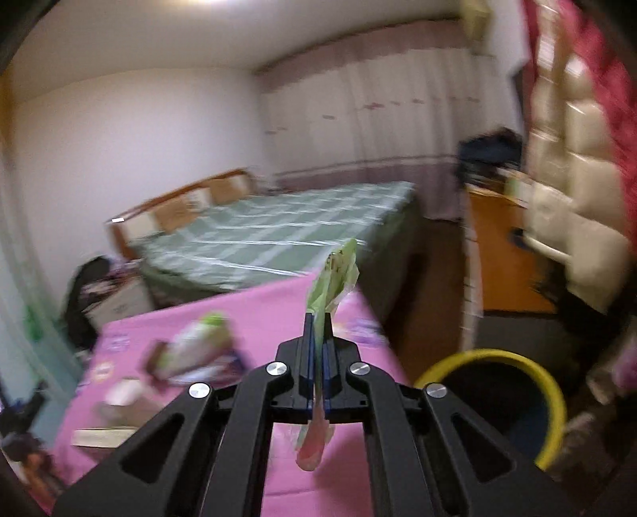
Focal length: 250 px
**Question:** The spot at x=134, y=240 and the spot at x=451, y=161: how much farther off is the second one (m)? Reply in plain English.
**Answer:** From the viewpoint, the spot at x=451, y=161 is farther than the spot at x=134, y=240 by approximately 0.43 m.

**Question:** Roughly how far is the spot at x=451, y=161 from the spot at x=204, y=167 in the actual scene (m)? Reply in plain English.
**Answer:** The distance of the spot at x=451, y=161 from the spot at x=204, y=167 is about 2.86 m.

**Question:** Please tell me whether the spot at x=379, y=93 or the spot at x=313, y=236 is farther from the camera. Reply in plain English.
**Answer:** Between the spot at x=379, y=93 and the spot at x=313, y=236, the one lying at greater depth is the spot at x=379, y=93.

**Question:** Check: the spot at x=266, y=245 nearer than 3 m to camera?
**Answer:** Yes.

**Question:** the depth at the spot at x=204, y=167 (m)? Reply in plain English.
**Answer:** The spot at x=204, y=167 sits 2.53 m from the camera.

